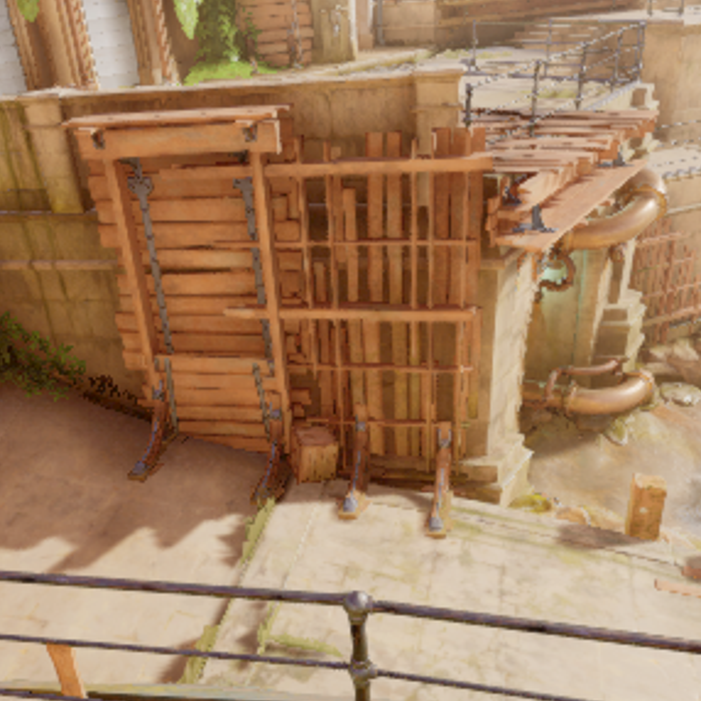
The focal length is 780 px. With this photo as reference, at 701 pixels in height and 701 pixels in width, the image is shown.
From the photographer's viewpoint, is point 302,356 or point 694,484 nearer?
point 302,356

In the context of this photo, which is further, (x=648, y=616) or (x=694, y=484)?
(x=694, y=484)

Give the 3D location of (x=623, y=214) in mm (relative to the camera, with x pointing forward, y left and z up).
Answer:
(14931, -4743, 2188)

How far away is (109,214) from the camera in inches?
450

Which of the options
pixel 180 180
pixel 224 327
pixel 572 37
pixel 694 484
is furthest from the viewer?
pixel 572 37

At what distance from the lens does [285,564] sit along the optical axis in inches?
387

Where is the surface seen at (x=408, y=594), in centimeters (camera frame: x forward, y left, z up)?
(966, -73, -314)

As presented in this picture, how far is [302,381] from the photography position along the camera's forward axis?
39.6 ft

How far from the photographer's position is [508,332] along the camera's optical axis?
11.7m

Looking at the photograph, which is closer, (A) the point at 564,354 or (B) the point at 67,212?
(B) the point at 67,212

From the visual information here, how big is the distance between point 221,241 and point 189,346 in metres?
1.74

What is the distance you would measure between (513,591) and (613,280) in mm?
9093

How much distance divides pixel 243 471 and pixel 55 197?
15.4 ft

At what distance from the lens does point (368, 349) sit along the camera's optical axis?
11.5 m

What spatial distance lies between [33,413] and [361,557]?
5.79m

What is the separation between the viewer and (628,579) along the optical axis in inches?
413

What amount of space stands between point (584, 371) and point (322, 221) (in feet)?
26.3

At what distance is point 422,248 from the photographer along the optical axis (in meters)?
11.0

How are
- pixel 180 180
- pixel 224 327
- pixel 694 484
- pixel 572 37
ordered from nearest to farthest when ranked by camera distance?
pixel 180 180
pixel 224 327
pixel 694 484
pixel 572 37

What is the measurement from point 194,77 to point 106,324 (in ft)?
35.1

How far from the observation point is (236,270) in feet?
37.6

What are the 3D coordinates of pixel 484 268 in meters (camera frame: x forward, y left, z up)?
(10.82, -1.71, 0.95)

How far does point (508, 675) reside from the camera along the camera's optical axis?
8649mm
